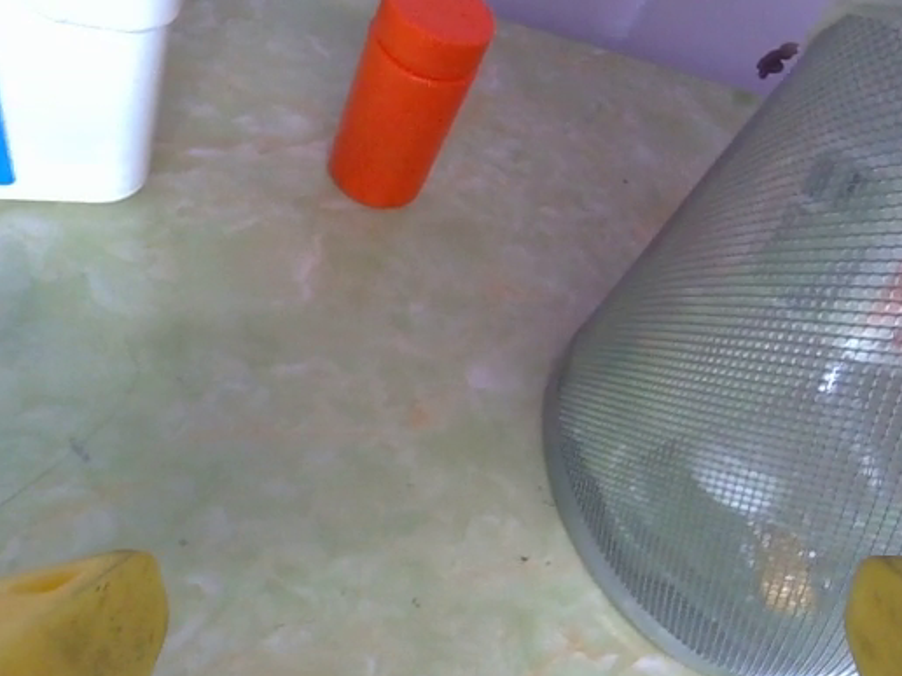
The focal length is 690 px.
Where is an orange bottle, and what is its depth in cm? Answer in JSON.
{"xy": [432, 27], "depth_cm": 28.7}
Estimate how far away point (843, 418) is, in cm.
21.6
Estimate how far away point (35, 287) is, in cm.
27.2
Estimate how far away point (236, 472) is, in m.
0.268
